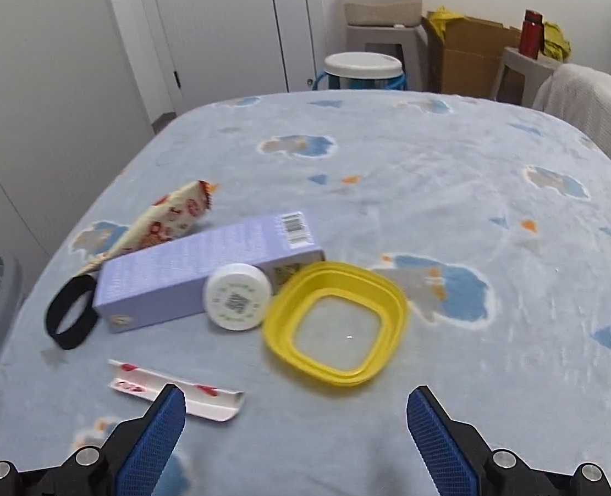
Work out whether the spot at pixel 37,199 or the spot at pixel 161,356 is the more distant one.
The spot at pixel 37,199.
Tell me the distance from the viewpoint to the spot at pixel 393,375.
About 0.166 m.
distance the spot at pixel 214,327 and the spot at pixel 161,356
About 0.039 m.
